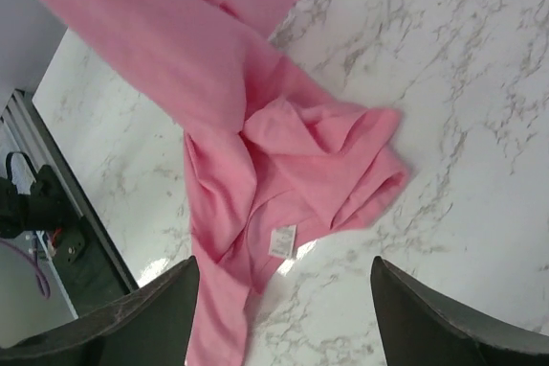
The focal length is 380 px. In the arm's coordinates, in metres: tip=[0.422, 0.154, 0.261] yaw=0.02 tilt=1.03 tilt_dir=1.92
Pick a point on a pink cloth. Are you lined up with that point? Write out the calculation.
Pink cloth: pixel (278, 155)
Going straight down, the gripper lands at: (407, 254)
Error right in the picture ≈ -0.135 m
Error up in the picture ≈ 0.111 m
Picture right, in the arm's axes = (cos(yaw), sin(yaw)) = (cos(0.02), sin(0.02)) = (1.000, 0.020)
Picture up, in the arm's axes = (-sin(yaw), cos(yaw)) = (-0.020, 1.000)
Move = error right × picture right + error up × picture up = -0.135 × (1.000, 0.020) + 0.111 × (-0.020, 1.000) = (-0.137, 0.108) m
Goal = tip + move = (0.422, 0.154) + (-0.137, 0.108) = (0.285, 0.262) m
Length of the move = √((-0.137)² + 0.108²) = 0.174 m
Lined up (within 0.02 m)? 0.174 ≥ 0.02, so no
